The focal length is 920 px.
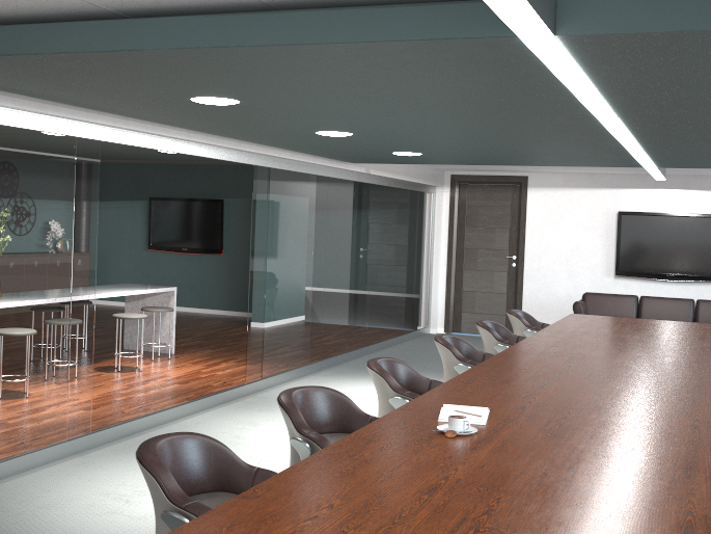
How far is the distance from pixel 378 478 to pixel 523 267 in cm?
964

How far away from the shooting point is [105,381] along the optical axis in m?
7.87

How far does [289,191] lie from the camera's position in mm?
8085

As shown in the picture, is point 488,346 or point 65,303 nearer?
point 65,303

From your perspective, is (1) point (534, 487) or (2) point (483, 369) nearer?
(1) point (534, 487)

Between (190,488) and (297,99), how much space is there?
2.21m

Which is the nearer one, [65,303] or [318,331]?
[65,303]

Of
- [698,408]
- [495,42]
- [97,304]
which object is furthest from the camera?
[97,304]

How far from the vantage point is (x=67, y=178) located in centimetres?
529

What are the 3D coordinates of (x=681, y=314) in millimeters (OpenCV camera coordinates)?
(3735, 540, 10615)

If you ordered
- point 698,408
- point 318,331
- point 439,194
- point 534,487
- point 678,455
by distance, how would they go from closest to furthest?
point 534,487
point 678,455
point 698,408
point 318,331
point 439,194

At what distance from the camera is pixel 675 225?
37.0 feet

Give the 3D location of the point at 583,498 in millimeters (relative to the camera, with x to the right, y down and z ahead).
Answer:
(632, 639, 2572)

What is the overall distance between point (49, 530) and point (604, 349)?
347cm

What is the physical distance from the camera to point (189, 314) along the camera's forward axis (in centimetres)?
1356

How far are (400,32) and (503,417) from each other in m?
1.56

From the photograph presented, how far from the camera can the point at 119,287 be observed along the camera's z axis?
30.4ft

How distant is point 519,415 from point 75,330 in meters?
2.93

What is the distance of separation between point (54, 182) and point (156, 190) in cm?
899

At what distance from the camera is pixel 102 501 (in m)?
4.62

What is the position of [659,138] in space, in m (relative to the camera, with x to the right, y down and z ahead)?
(1.86, -0.79, 5.65)

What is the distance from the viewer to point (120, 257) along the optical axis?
1431 cm

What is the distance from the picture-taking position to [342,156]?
27.0ft
